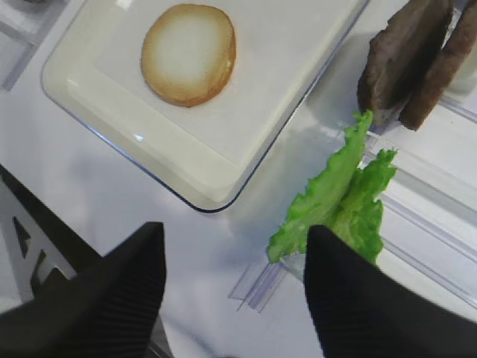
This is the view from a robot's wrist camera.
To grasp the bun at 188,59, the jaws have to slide left.
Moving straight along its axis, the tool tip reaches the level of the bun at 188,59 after 24.6 centimetres.
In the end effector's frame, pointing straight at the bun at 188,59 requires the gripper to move up.
